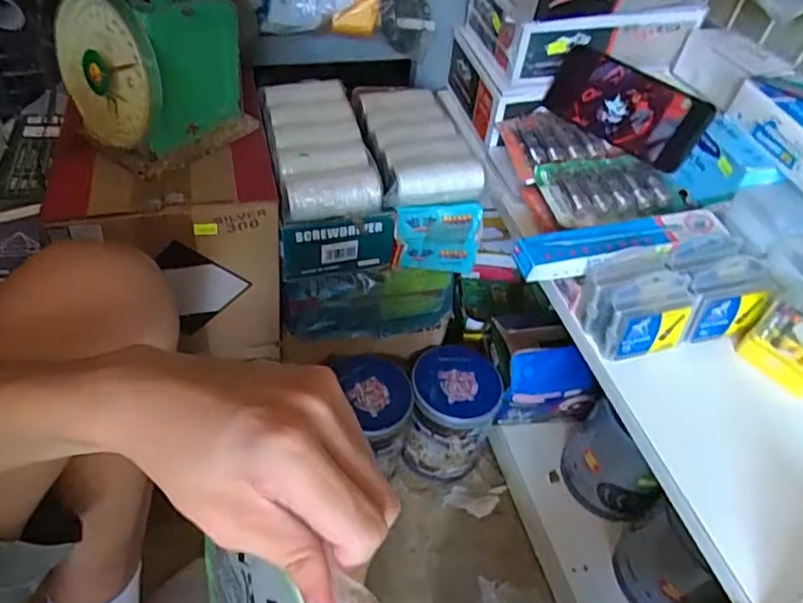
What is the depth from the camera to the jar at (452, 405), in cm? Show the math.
Edges: (452, 344), (452, 482)
Physical size across the line of sight ≈ 18.3 cm
Apparent size = 482 - 344 = 138 px
Focal length ≈ 590 px
Depth = focal length × physical size / apparent size = 590 × 18.3 / 138 = 78.2 cm
